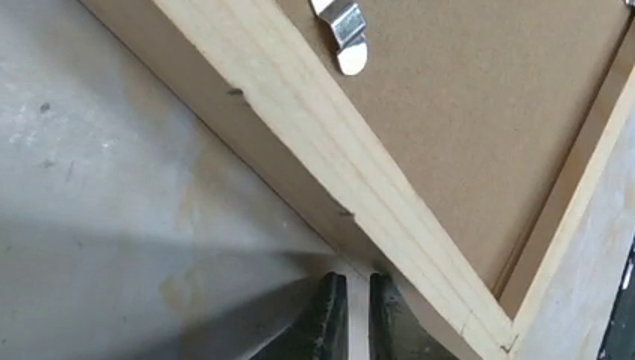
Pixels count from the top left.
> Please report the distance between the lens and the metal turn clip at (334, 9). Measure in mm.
around 124 millimeters
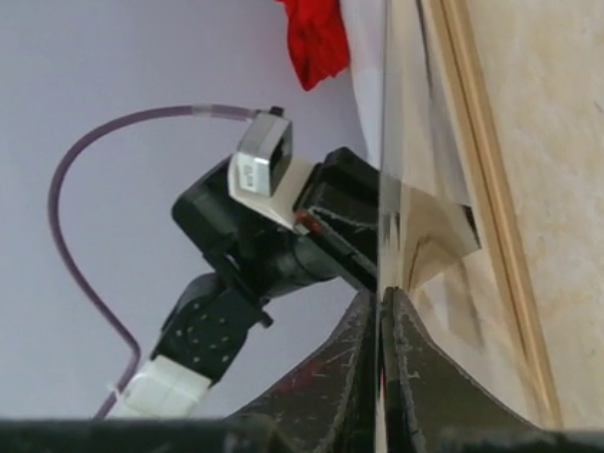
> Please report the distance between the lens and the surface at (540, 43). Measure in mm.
around 284 millimeters
